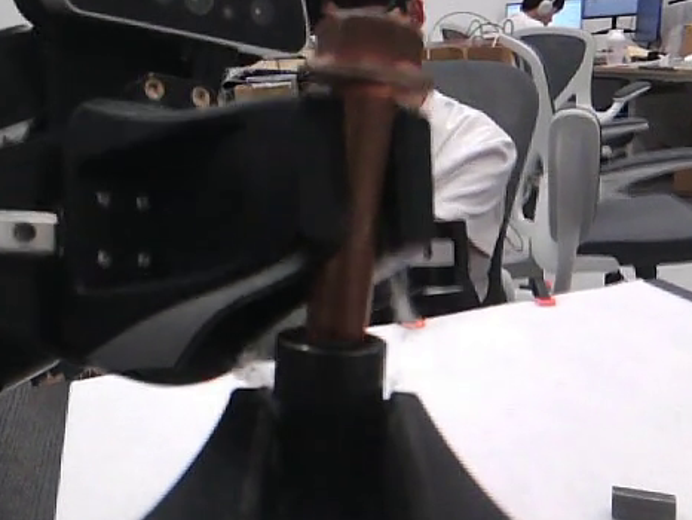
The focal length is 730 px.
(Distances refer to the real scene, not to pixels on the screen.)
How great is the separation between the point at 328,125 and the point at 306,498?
2.35 inches

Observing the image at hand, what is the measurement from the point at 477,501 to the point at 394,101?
0.065 metres

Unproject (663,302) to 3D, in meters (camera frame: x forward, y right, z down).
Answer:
(0.735, 0.315, 0.042)

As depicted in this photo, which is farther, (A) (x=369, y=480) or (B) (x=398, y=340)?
(B) (x=398, y=340)

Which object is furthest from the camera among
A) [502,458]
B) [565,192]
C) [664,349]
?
[565,192]

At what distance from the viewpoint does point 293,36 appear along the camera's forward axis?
0.199 m

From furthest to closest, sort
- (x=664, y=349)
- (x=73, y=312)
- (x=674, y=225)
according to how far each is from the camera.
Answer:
(x=674, y=225)
(x=664, y=349)
(x=73, y=312)

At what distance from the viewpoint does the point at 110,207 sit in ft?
0.489

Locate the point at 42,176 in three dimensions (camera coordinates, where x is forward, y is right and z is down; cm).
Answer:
(16.6, -7.0, -1.9)

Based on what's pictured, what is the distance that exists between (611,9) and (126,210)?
4830 millimetres

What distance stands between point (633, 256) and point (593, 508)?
5.455 ft

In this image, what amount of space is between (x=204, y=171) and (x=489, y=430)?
1.411ft

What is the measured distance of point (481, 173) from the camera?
3.381ft

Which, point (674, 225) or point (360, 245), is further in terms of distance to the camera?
point (674, 225)

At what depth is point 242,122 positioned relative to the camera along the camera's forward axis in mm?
133

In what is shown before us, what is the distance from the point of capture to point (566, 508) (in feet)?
1.432

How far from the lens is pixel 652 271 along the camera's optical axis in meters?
1.981

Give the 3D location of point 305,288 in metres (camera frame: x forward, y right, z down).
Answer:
(0.130, -0.007, 0.005)

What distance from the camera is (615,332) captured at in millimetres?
676

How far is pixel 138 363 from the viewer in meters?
0.142

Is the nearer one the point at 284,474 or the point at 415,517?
the point at 415,517

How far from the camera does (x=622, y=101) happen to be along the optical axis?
11.349 ft

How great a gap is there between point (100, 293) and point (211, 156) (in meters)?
0.034
